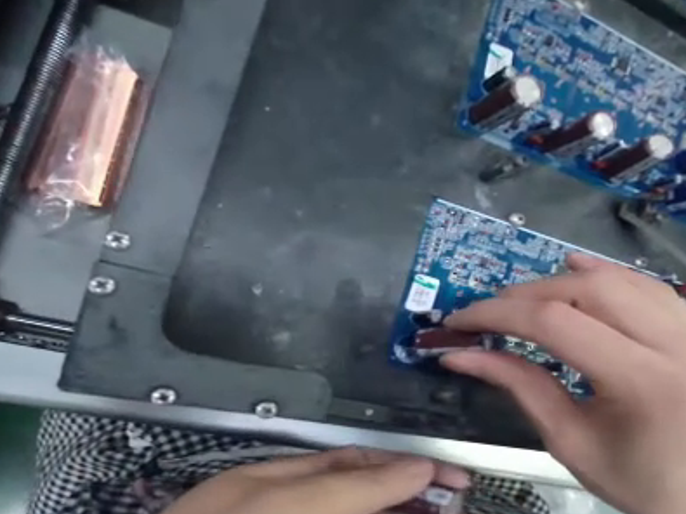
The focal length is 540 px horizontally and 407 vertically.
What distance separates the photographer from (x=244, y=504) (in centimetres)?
12.3

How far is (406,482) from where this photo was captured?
15.3 cm

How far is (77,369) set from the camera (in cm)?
13.4

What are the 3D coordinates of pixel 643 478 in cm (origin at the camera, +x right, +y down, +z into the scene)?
(9.0, 8.7, 14.6)

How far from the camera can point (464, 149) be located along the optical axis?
25.3cm

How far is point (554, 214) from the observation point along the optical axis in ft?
0.880

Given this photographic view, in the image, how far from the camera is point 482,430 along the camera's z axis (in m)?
0.219

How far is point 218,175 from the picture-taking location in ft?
0.683

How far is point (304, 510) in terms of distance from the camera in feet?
0.411

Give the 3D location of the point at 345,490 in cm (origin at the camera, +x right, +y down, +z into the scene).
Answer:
(0.1, 8.6, 13.7)

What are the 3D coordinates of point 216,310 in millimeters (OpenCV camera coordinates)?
(-45, 26, 193)

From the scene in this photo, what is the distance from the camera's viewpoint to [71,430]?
1.235ft
